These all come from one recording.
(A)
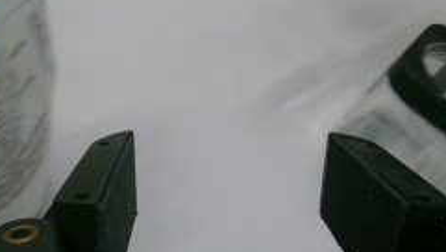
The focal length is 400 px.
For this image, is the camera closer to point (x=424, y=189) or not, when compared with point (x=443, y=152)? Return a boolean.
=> True
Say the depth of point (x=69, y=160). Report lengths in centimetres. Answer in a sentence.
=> In camera coordinates, point (x=69, y=160) has a depth of 22.5cm.
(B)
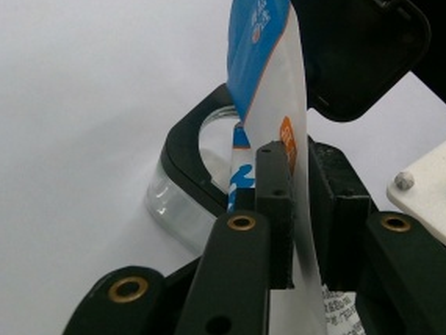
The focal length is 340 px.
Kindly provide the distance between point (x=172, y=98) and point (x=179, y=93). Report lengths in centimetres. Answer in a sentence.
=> As the crow flies, point (x=172, y=98) to point (x=179, y=93) is 0.8cm.
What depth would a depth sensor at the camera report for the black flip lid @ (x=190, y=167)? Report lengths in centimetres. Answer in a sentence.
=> The distance between the lens and the black flip lid @ (x=190, y=167) is 16.4cm.
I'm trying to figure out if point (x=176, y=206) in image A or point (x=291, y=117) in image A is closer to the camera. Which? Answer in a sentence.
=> Point (x=176, y=206) in image A and point (x=291, y=117) in image A differ in depth, and the closer of them is point (x=176, y=206) in image A.
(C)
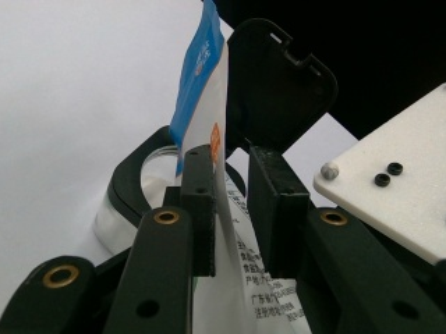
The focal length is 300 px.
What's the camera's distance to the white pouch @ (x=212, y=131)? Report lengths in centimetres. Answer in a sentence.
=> Along the camera's viewing axis, the white pouch @ (x=212, y=131) is 12.2cm out.
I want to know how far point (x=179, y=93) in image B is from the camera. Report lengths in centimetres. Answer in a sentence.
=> In camera coordinates, point (x=179, y=93) in image B has a depth of 28.4cm.
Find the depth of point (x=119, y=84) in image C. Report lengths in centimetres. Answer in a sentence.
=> Relative to the camera, point (x=119, y=84) in image C sits at a depth of 30.7cm.
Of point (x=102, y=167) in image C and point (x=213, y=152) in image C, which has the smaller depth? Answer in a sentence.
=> Between point (x=102, y=167) in image C and point (x=213, y=152) in image C, the one closer to the camera is point (x=213, y=152) in image C.
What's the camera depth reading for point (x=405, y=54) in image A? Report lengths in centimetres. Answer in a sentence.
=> Along the camera's viewing axis, point (x=405, y=54) in image A is 24.2cm out.
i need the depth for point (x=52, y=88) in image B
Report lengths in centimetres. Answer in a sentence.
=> From where the picture was taken, point (x=52, y=88) in image B is about 24.9cm away.
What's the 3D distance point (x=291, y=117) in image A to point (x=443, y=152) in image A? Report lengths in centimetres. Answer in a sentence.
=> Point (x=291, y=117) in image A and point (x=443, y=152) in image A are 9.9cm apart.
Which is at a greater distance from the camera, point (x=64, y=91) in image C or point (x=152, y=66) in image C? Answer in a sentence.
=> In terms of distance to the camera, between point (x=64, y=91) in image C and point (x=152, y=66) in image C the larger belongs to point (x=152, y=66) in image C.
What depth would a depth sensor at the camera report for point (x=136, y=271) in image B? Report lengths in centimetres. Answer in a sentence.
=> The distance between the camera and point (x=136, y=271) in image B comes out to 6.6cm.
